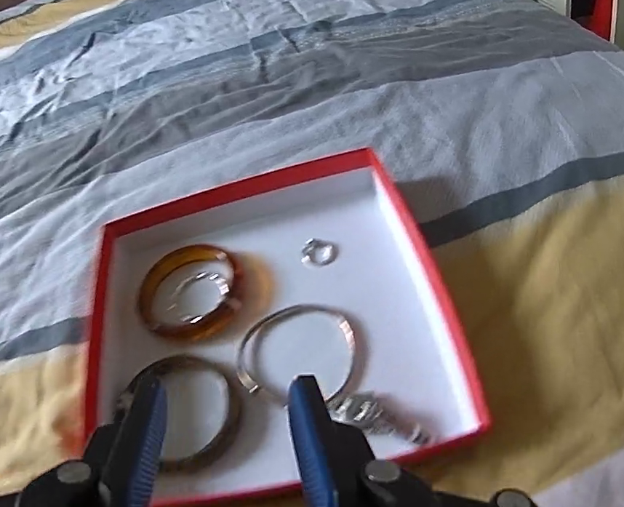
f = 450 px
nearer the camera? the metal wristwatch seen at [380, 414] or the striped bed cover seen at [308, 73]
the metal wristwatch
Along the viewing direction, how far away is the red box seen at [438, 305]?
24.3 centimeters
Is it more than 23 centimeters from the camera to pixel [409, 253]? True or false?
true
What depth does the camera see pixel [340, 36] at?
56.4 centimeters
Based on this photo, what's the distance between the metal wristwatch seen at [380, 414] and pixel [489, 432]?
6.1 centimeters
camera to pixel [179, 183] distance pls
38.4 centimeters
